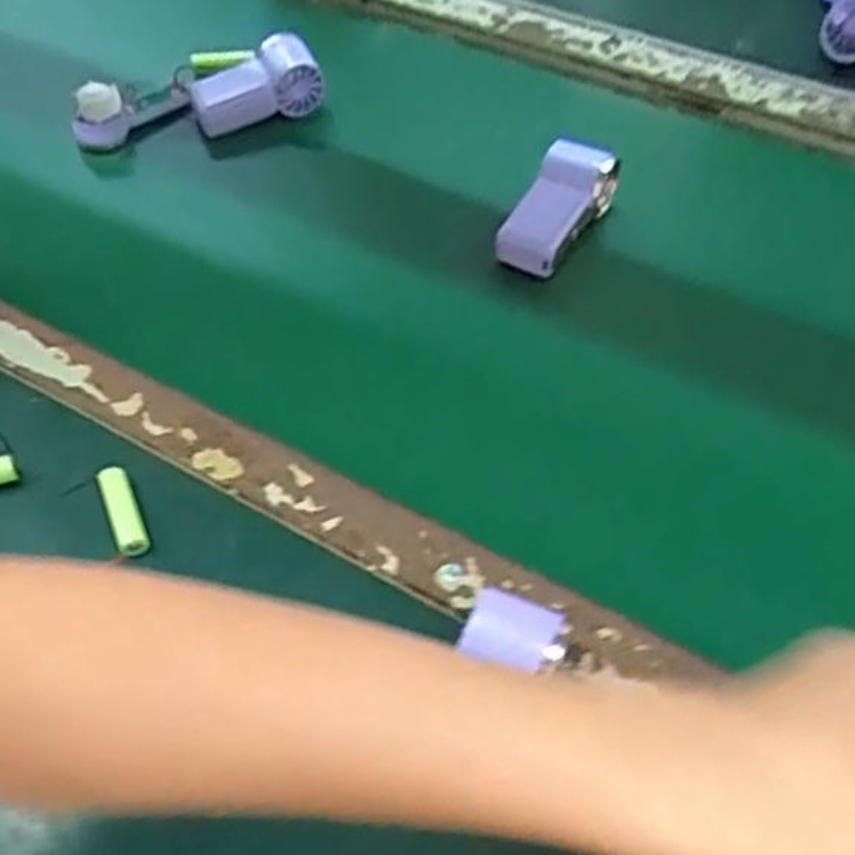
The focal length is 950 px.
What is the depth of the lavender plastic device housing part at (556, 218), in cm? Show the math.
Edge pixels: (599, 148), (520, 274)
Actual size ≈ 9.3 cm
Size in pixels = √((599 - 520)² + (274 - 148)²) = 149 px
Distance = focal length × actual size / size in pixels = 950 × 9.3 / 149 = 59.3 cm
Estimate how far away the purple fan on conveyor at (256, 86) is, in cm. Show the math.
Edge pixels: (189, 101), (320, 68)
Actual size ≈ 9.9 cm
Size in pixels = √((320 - 189)² + (101 - 68)²) = 135 px
Distance = focal length × actual size / size in pixels = 950 × 9.9 / 135 = 69.7 cm
